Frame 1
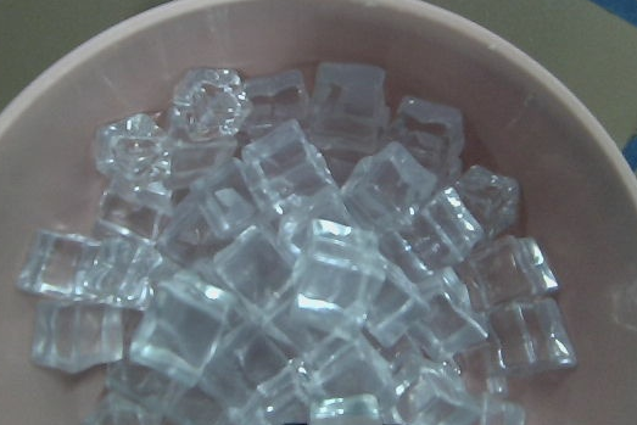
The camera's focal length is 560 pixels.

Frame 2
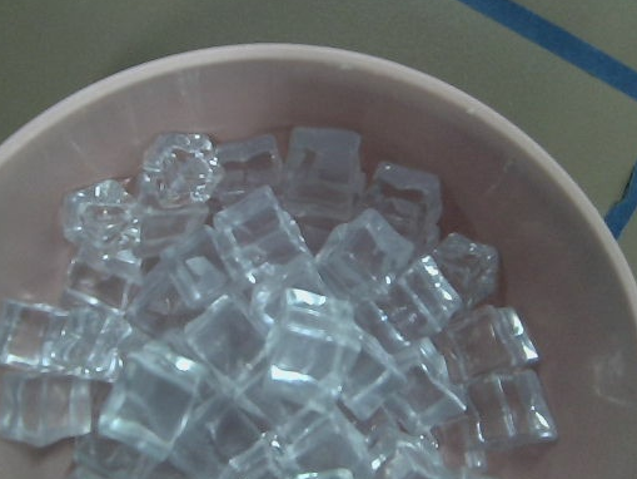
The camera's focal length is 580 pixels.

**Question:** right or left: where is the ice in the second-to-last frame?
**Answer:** left

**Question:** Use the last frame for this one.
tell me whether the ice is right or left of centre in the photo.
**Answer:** left

